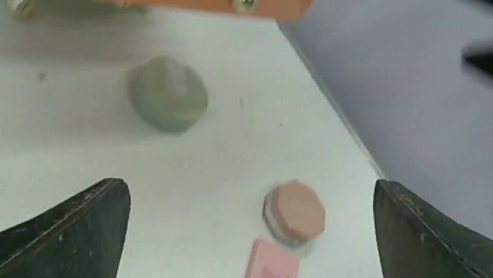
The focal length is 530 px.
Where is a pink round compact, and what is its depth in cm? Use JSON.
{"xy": [294, 211], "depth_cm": 54.9}
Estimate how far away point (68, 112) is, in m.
0.48
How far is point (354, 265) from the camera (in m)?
0.61
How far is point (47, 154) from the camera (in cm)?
44.2
